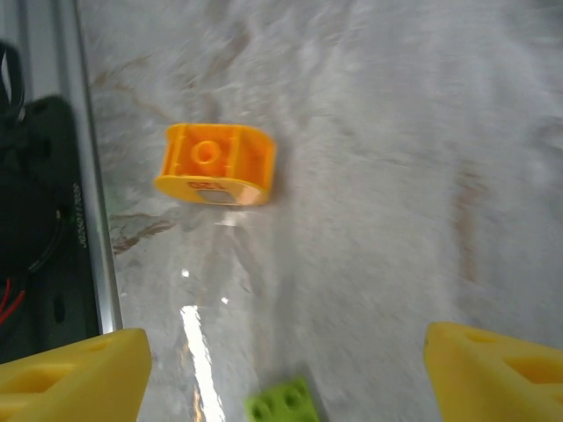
Against the green lego located at column 285, row 406, is the orange lego located at column 215, row 164 down or up in the picture?
Up
Relative to the orange lego located at column 215, row 164, is the gripper positioned on the left or the right in this image?
Right
